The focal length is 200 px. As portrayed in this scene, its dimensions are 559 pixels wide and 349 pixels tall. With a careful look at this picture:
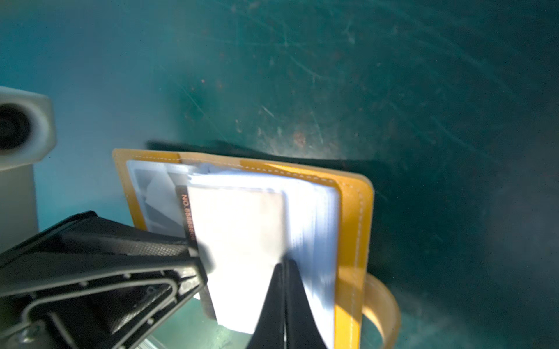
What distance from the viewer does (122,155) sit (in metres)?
0.131

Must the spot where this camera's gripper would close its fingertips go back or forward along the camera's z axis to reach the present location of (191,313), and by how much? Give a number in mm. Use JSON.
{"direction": "forward", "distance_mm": 86}

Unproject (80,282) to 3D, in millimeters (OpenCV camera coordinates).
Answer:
(-90, 51, 88)

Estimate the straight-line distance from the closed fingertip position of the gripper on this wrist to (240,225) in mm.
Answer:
28

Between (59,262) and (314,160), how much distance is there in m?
0.118

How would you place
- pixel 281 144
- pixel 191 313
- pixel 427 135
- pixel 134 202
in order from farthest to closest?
1. pixel 191 313
2. pixel 134 202
3. pixel 281 144
4. pixel 427 135

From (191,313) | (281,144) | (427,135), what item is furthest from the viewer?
(191,313)

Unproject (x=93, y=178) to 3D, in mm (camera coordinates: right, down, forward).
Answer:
(-183, 17, 190)

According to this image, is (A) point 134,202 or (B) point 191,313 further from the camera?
(B) point 191,313

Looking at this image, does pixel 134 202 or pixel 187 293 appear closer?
pixel 187 293

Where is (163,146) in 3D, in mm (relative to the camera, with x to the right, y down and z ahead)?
(-75, -8, 125)

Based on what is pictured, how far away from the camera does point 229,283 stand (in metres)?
0.108

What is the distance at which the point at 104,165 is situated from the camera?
17.0cm

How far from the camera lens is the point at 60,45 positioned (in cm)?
14.5

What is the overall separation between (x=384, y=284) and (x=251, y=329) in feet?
0.254

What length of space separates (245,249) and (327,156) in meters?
0.060

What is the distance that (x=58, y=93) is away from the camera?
0.557 feet

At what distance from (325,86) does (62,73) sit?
213 mm

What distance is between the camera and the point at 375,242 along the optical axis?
0.262 ft

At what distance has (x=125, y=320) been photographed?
104 mm

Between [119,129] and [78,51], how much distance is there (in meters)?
0.056

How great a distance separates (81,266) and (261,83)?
0.108 metres

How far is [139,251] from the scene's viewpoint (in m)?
0.103

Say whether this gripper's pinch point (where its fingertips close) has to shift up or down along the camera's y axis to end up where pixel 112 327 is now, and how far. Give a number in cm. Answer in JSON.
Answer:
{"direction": "down", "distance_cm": 3.4}

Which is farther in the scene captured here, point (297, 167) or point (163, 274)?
point (163, 274)

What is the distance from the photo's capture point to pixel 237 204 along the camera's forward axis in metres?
0.093

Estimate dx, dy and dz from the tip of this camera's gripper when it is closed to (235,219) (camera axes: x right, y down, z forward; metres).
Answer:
(-0.022, -0.023, 0.001)
